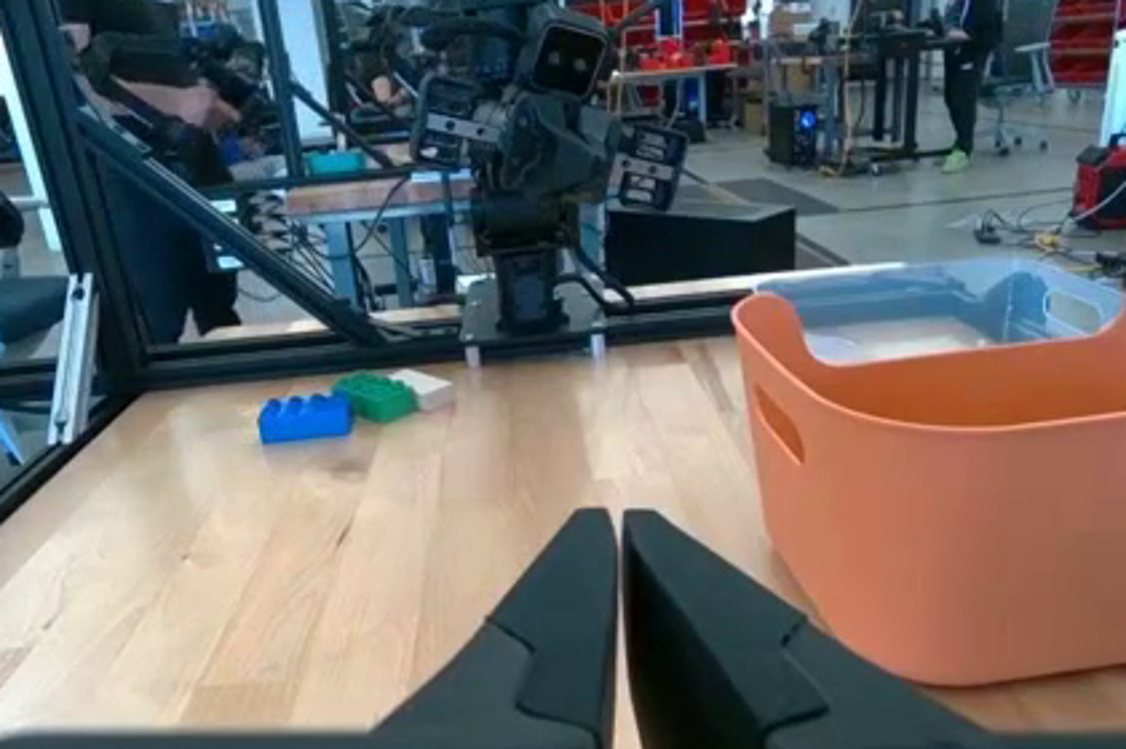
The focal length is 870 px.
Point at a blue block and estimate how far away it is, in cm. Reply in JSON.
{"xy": [314, 415], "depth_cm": 62.2}
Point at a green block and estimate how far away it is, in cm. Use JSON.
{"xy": [381, 397], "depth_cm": 63.8}
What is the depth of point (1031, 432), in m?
0.27
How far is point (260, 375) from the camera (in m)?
0.75
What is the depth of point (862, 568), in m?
0.32
